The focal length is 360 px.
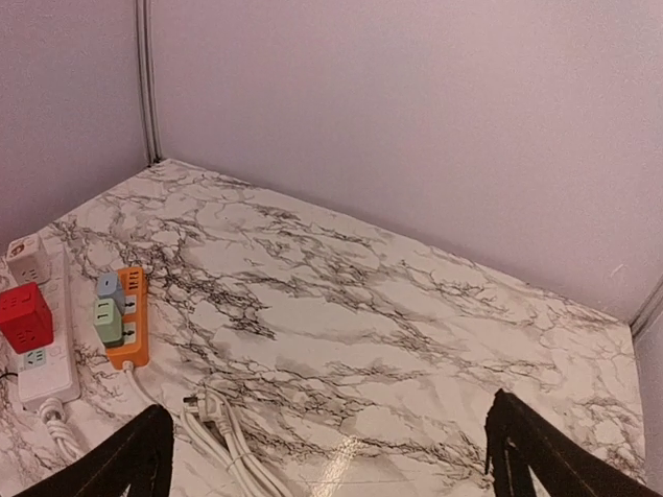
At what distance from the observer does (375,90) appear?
566 millimetres

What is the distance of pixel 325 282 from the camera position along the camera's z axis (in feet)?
1.78

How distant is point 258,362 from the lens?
41.6 cm

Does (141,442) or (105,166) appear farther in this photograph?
(105,166)

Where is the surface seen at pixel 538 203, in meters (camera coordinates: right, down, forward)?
(0.344, -0.075, 0.530)

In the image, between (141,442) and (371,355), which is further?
(371,355)

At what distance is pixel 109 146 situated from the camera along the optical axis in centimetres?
74.9

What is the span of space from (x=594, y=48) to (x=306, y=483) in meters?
0.66

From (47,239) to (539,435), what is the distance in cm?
76.7

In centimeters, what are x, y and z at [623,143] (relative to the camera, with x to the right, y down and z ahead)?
(45.0, -15.9, 41.1)

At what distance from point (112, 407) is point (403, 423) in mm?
333

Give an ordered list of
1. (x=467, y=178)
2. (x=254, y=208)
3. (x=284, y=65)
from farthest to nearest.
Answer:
(x=254, y=208) > (x=284, y=65) > (x=467, y=178)

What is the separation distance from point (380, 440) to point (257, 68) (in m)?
0.66

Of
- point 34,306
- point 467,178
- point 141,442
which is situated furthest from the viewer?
point 467,178

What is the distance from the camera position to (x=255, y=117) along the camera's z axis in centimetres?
69.8

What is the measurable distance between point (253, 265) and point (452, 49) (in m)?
0.46

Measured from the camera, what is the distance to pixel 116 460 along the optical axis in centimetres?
6.0

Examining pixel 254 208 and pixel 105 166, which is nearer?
pixel 254 208

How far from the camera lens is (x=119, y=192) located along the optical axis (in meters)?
0.70

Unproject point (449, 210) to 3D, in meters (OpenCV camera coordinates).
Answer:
(0.209, -0.067, 0.614)

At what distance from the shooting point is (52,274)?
439 millimetres

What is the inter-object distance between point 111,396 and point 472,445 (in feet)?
1.38

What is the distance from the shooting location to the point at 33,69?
19.04 inches
